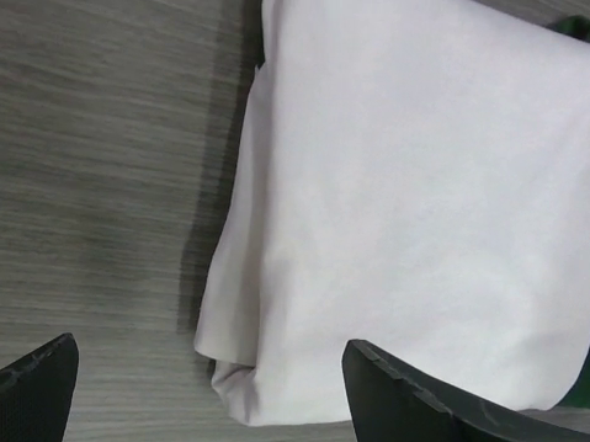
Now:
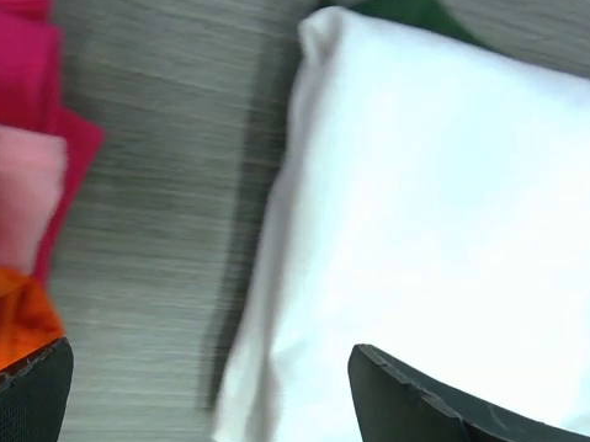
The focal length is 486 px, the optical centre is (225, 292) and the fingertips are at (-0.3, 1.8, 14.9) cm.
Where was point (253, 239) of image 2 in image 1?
[226, 155]
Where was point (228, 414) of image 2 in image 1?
[211, 322]
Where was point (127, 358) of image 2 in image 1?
[106, 274]
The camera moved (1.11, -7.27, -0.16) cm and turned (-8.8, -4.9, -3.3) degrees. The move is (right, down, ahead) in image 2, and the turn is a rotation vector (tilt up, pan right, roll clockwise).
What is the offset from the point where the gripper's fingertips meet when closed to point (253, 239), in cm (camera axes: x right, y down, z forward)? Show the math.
Match in image 1: (226, 155)
Lens distortion: small
Corrected for the turn = (226, 155) rotated by (8.8, 4.9, 3.3) degrees = (280, 71)
Parallax in y = 71 - 239 = -168 px
Pixels from centre = 71 - 292 = -221 px
Depth = (focal length * move down - pixels from centre * move ahead) / parallax = (486 * (-7.27) - (-221) * (-0.16)) / (-168) = (-3533.22 - 35.36) / (-168) = -3568.58 / (-168) = 21.2 cm
Right of the camera = (x - centre x) * depth / focal length = (253 - 225) * 21.2 / 486 = 1.2 cm
Down from the camera = (y - centre y) * depth / focal length = (239 - 292) * 21.2 / 486 = -2.3 cm
From the fingertips = (right, down, depth) - fingertips = (1.2, -2.3, 21.2) - (-0.3, 1.8, 14.9) = (1.5, -4.1, 6.3) cm
Is that point where the fingertips would close? no
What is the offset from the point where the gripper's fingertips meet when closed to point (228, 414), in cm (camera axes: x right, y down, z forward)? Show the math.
Match in image 1: (211, 322)
Lens distortion: small
Corrected for the turn = (211, 322) rotated by (8.8, 4.9, 3.3) degrees = (253, 248)
Parallax in y = 248 - 414 = -166 px
Pixels from centre = 248 - 292 = -44 px
Depth = (focal length * move down - pixels from centre * move ahead) / parallax = (486 * (-7.27) - (-44) * (-0.16)) / (-166) = (-3533.22 - 7.04) / (-166) = -3540.26 / (-166) = 21.3 cm
Right of the camera = (x - centre x) * depth / focal length = (228 - 225) * 21.3 / 486 = 0.1 cm
Down from the camera = (y - centre y) * depth / focal length = (414 - 292) * 21.3 / 486 = 5.3 cm
From the fingertips = (right, down, depth) - fingertips = (0.1, 5.3, 21.3) - (-0.3, 1.8, 14.9) = (0.4, 3.5, 6.4) cm
Is that point where the fingertips would close? no
